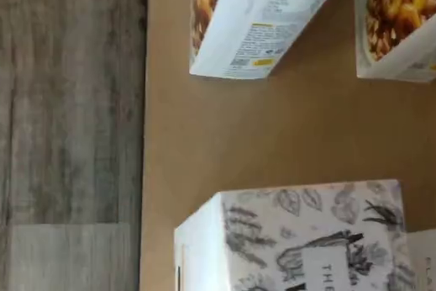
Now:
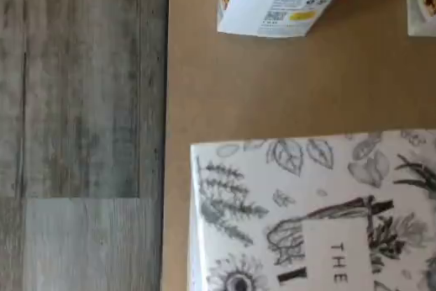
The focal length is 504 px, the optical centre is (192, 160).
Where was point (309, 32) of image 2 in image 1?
[270, 74]
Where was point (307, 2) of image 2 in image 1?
[266, 52]
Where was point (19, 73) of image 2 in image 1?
[7, 108]
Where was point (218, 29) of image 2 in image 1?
[190, 72]
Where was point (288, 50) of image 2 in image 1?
[252, 91]
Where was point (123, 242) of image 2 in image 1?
[103, 265]
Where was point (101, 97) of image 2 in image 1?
[83, 131]
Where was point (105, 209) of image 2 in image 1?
[86, 234]
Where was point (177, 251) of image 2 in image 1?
[154, 270]
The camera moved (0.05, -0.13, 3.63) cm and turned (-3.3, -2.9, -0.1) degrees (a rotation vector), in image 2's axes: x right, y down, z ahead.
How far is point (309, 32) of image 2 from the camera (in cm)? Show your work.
Same point in image 1: (270, 74)
Lens distortion: small
Without the rotation = (270, 74) rotated by (3.3, 2.9, 0.1) degrees = (298, 43)
Disparity in x = 298 − 309 = -11 px
Pixels from centre = 298 − 192 = 106 px
Depth = (focal length × move right − pixels from centre × move ahead) / disparity = (504 × 0.05 − 106 × 3.63) / (-11) = (25.2 − 384.78) / (-11) = -359.58 / (-11) = 32.7 cm
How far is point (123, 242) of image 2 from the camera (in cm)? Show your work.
Same point in image 1: (103, 265)
Lens distortion: small
Without the rotation = (103, 265) rotated by (3.3, 2.9, 0.1) degrees = (130, 234)
Disparity in y = 234 − 242 = -8 px, too small to triangulate
Depth by eye ≈ 37.6 cm
